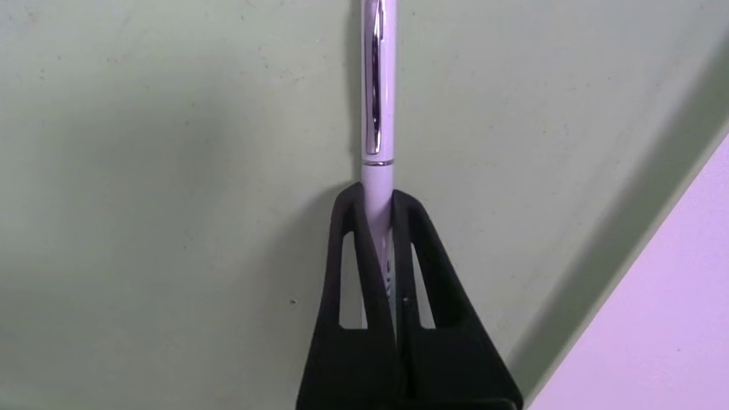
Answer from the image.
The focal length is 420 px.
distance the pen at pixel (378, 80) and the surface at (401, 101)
about 0.010 m
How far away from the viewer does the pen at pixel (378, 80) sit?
about 0.112 m
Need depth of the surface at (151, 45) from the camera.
about 0.113 m
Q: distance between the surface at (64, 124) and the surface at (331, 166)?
about 0.080 m
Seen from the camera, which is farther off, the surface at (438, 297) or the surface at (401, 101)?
the surface at (401, 101)
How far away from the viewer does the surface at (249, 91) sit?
about 0.117 m
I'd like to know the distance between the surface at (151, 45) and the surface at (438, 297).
about 0.101 m
